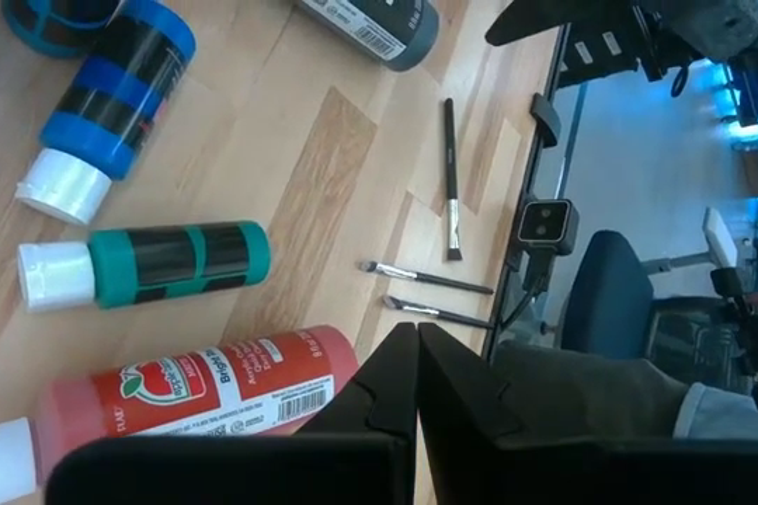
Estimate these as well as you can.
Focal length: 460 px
For the blue bottle located at 101,124 to end up where the red bottle located at 247,387 is, the camera-frame move is 5.1 centimetres right, 11.1 centimetres down and 2.3 centimetres forward.
Sliding the white cap located at 63,188 over to the red bottle located at 247,387 would move it in the image in this vertical direction: down.
Horizontal move in the image needed to bring the red bottle located at 247,387 to the white cap located at 63,188: left.
